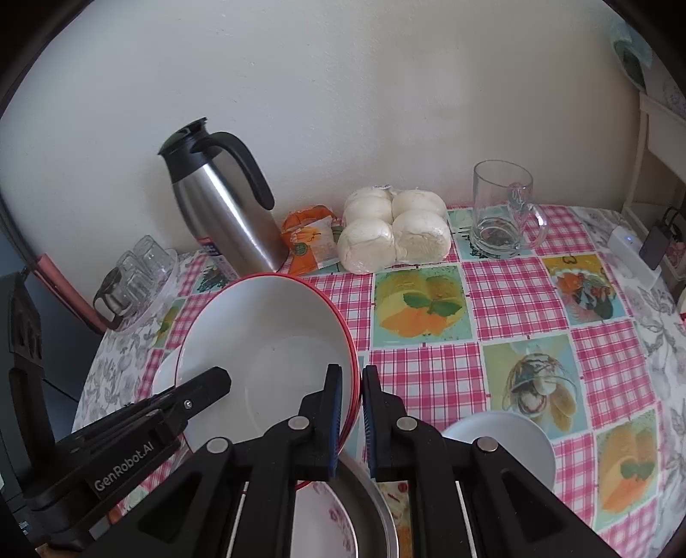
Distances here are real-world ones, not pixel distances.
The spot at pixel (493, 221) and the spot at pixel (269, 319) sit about 29 cm from each other.
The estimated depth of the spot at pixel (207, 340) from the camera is 15 cm.
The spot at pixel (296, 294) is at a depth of 14 cm.
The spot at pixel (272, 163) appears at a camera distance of 41 cm.
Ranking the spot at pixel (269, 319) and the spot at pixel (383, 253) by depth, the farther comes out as the spot at pixel (383, 253).
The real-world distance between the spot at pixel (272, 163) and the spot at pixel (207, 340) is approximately 38 cm.
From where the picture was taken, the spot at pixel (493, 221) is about 29 cm away.
